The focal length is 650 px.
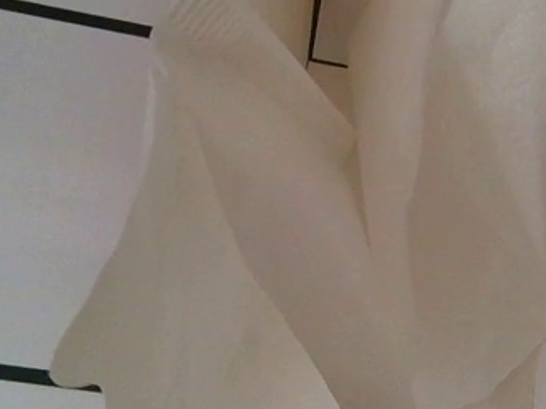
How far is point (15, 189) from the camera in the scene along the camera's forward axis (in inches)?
7.20

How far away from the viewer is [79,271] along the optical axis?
7.06 inches

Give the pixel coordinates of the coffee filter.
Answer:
(395, 158)

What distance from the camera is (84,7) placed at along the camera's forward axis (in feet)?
0.64

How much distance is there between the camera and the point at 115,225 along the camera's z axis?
0.18 meters

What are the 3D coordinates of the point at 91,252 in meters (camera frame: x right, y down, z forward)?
(-0.048, 0.013, 0.181)

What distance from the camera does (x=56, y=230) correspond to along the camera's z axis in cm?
18.1

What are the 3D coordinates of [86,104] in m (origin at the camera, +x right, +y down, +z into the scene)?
(-0.052, -0.028, 0.189)

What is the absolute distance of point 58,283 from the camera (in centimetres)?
17.8

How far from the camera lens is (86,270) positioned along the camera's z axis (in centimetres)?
17.9

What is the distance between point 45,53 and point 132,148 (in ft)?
0.12

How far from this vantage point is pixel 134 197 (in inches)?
7.11
